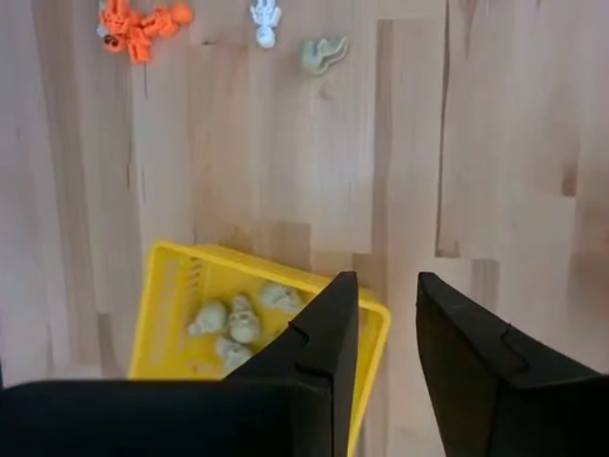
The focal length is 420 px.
Operator: To put the small white trinket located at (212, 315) at the white skeleton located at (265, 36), which way in the frame must it move? Answer with up or down.
Robot: up
Operator: If the gripper moves 10 inches forward, will its fingertips undershoot the white skeleton? Reply YES or NO.
Robot: NO
Operator: Which side should the white skeleton be moved toward, right or left in this photo, to come in line with the gripper?
Robot: right
